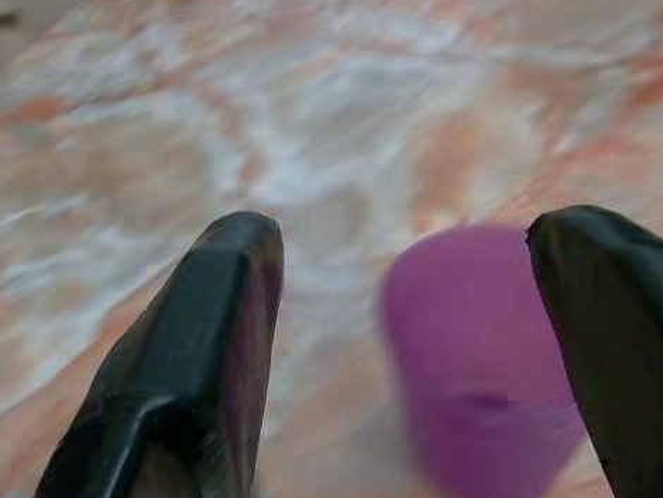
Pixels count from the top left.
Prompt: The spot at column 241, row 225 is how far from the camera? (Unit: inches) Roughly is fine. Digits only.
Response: 3

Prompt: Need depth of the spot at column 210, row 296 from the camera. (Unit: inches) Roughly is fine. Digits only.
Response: 3

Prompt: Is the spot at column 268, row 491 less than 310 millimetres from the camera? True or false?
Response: true

